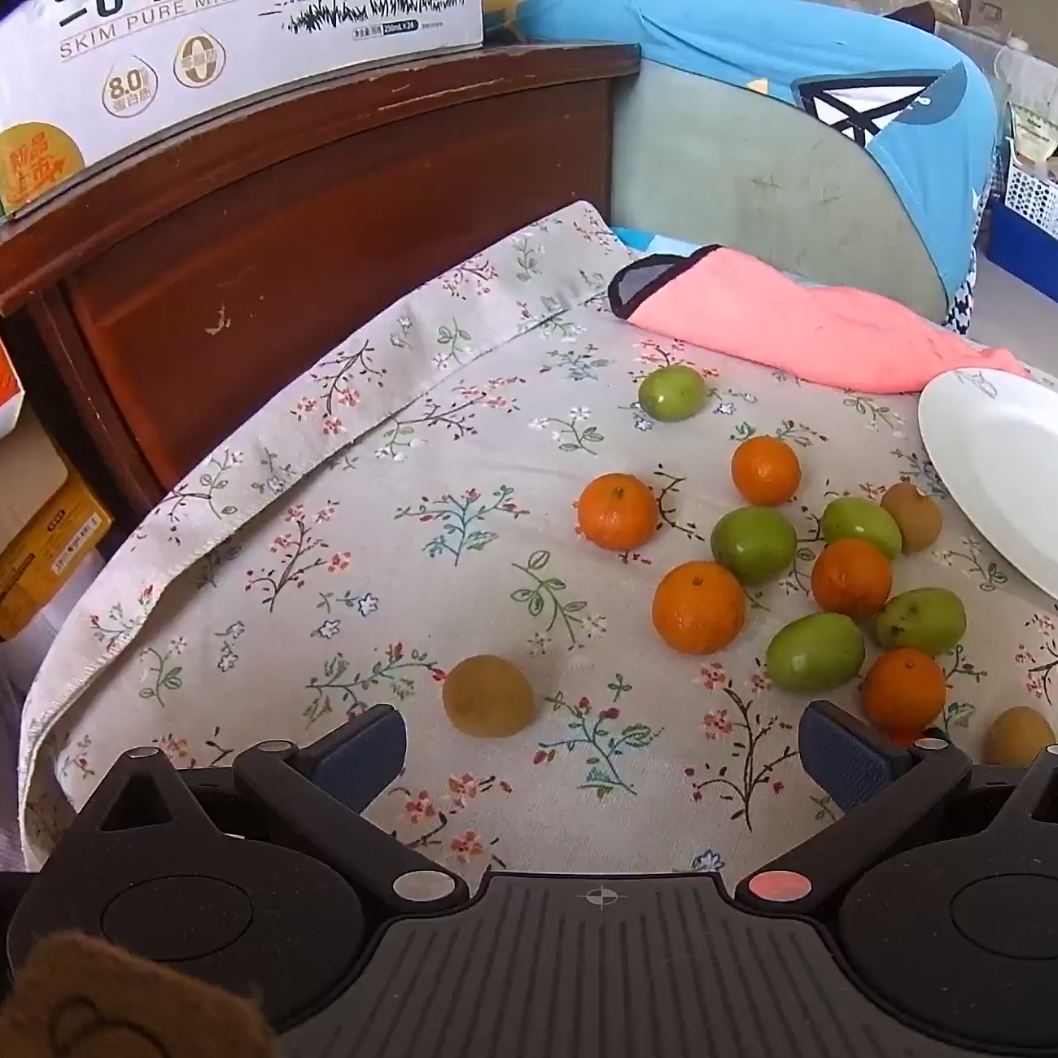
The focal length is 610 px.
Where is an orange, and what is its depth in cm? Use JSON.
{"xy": [700, 608], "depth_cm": 20.6}
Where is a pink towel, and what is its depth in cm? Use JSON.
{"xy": [718, 299], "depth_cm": 34.9}
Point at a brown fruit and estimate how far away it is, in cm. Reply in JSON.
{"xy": [917, 512], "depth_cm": 23.9}
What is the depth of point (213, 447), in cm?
27.5
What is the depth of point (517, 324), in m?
0.371
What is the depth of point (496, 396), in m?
0.322
